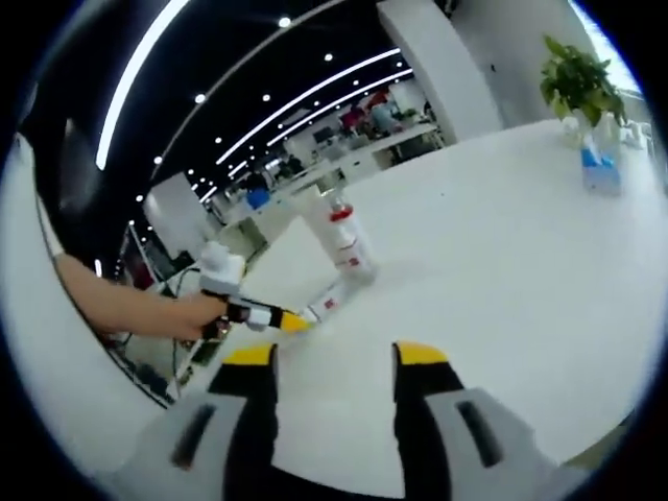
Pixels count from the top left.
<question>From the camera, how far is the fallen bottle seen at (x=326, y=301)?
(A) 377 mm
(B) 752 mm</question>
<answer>A</answer>
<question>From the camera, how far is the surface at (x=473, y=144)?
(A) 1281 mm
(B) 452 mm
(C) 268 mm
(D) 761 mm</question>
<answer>D</answer>
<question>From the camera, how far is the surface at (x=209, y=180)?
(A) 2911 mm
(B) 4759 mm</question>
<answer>B</answer>
